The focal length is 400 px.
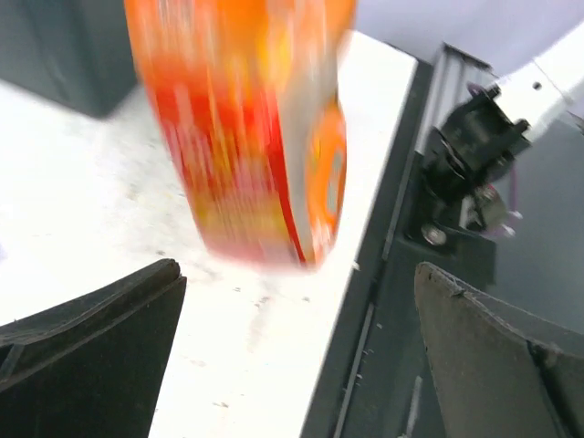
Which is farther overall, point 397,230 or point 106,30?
point 397,230

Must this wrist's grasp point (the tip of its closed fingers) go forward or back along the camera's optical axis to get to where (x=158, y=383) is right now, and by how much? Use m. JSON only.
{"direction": "back", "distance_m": 0.022}

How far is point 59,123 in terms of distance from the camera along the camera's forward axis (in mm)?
454

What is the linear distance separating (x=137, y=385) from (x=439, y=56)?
71.8cm

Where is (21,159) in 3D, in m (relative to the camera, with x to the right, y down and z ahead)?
(-0.283, -0.063, 0.424)

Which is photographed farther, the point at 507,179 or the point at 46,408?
the point at 507,179

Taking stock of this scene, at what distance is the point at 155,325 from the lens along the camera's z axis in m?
0.124

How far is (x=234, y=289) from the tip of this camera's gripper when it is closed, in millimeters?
269

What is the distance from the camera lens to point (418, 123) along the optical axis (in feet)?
1.912

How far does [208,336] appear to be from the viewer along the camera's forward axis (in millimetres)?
379

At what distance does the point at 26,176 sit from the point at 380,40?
1.947 ft

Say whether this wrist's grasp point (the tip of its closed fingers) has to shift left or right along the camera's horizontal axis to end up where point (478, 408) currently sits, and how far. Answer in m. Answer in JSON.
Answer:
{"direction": "right", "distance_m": 0.041}

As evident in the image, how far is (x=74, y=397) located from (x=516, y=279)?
1.716 feet

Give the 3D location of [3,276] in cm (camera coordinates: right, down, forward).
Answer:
(-26.2, 5.2, 36.7)

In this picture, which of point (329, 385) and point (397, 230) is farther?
point (397, 230)

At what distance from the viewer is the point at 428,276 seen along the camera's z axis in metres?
0.129

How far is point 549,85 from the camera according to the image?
360mm

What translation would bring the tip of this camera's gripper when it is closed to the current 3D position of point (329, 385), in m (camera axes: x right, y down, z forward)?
(0.036, 0.143, 0.230)

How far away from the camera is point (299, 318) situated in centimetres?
40.5

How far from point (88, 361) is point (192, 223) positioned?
1.141 ft

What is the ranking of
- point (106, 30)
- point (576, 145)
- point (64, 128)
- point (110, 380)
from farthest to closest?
point (576, 145), point (64, 128), point (106, 30), point (110, 380)

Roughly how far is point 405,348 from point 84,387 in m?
0.376

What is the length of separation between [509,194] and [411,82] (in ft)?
0.759

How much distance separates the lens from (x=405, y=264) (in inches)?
18.10

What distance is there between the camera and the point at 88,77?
400 millimetres

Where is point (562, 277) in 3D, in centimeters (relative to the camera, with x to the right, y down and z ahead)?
(36.2, 7.8, 50.5)

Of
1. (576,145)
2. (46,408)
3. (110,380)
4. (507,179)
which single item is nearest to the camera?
(46,408)
